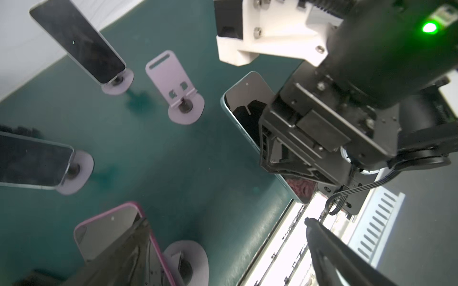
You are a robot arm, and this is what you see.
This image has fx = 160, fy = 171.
Up/down to aim the gripper at the dark phone at (58, 16) (camera frame): Up
lateral gap from the fingertips to the dark phone at (58, 16): Left 30.2 cm
the dark phone at (58, 16) observed depth: 29.0 cm
